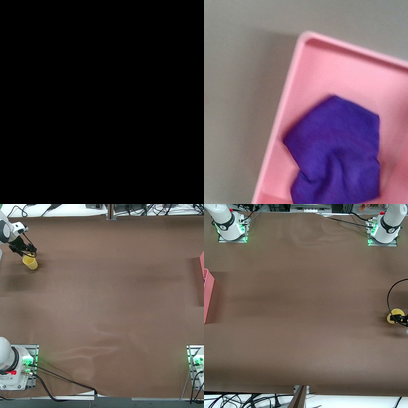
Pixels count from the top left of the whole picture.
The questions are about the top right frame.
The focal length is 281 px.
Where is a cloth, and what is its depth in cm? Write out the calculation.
Location: (337, 153)
Edges: (290, 153), (378, 152)
Size in pixels = sqrt((378 - 290)^2 + (153 - 152)^2) = 88 px
Physical size ≈ 15.2 cm
Depth = focal length * physical size / size in pixels = 281 * 15.2 / 88 = 48.5 cm
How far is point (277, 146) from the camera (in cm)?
50.3
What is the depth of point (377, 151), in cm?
48.3
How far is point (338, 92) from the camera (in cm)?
46.5
